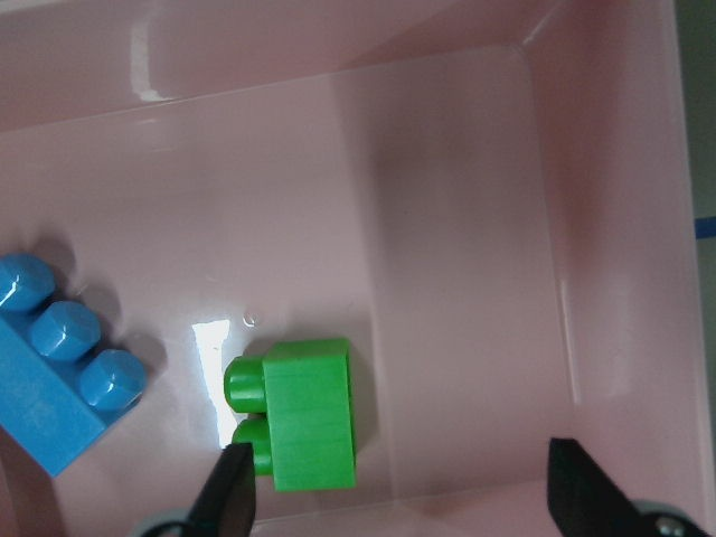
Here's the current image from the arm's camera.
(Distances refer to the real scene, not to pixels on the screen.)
1. Distance, pixel column 433, row 380 to pixel column 644, row 171? Reply in plain English.
Around 142 mm.
2. distance from pixel column 338, row 37 to pixel column 125, row 506? Reply in plain English.
approx 258 mm
3. Looking at this photo, what's the depth of pixel column 68, row 44? Reply in plain English.
177 mm, roughly.
4. From the camera, how far is pixel column 338, row 37? Reply in plain English.
About 211 mm from the camera.
5. Depth estimate for pixel column 96, row 264, please. Reply in plain English.
Looks like 261 mm.
